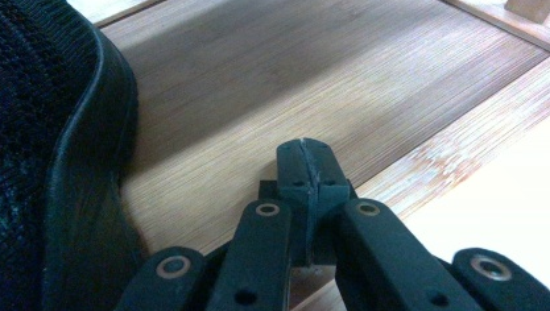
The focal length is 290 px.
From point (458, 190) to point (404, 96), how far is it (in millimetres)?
48

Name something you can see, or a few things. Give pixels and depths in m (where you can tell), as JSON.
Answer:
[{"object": "black shoe", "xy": [54, 161]}, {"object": "lighter wooden rail", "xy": [450, 136], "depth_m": 0.111}, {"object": "wooden shelf", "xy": [272, 77], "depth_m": 0.150}]

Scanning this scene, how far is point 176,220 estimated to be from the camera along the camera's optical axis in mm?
113

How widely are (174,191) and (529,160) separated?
14.3cm

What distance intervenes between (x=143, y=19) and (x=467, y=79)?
19.7cm

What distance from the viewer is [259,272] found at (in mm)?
53

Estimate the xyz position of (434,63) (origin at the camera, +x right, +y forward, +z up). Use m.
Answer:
(0.078, 0.140, 0.045)

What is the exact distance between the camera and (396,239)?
0.200 feet

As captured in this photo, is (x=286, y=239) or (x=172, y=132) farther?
(x=172, y=132)

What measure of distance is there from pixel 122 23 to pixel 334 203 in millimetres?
197

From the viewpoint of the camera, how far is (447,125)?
4.70 inches

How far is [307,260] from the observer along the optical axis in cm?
8.0

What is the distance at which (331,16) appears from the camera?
6.71 inches

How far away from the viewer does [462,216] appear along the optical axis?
0.103 m

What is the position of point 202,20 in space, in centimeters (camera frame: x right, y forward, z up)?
(-4.7, 18.4, 8.7)

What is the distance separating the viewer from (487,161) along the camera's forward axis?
0.109m

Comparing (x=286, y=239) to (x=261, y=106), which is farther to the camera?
(x=261, y=106)

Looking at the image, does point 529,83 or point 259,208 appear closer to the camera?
point 259,208
